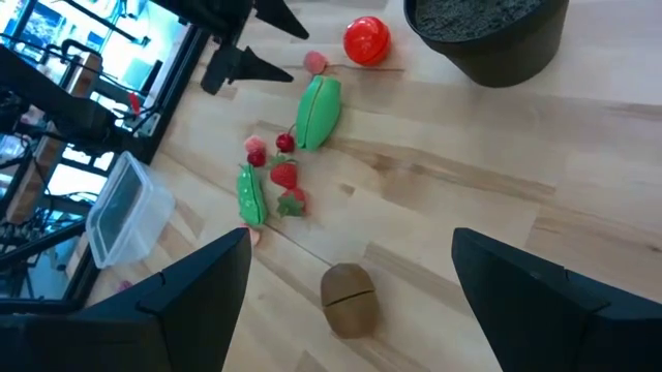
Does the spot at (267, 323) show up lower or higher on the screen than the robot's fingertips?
lower

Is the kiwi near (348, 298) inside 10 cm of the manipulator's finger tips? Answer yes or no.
no

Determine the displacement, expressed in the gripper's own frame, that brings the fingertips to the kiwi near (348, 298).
right: 0.5 cm / down: 13.6 cm / forward: 13.8 cm

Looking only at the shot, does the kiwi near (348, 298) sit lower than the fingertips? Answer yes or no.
yes

